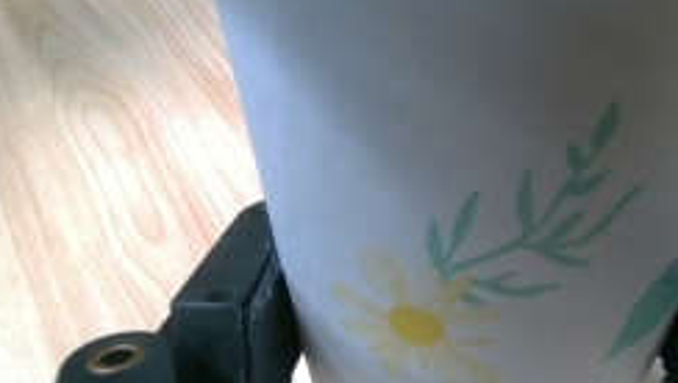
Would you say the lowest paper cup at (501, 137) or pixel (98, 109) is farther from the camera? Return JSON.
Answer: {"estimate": "pixel (98, 109)"}
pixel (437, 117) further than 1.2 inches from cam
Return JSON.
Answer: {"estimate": true}
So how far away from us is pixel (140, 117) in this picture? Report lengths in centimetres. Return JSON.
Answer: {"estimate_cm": 27.7}
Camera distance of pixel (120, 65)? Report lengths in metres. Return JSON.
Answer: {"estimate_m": 0.312}
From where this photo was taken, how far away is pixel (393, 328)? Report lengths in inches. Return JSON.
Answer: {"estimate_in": 2.6}
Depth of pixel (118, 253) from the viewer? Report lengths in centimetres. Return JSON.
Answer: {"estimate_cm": 22.1}
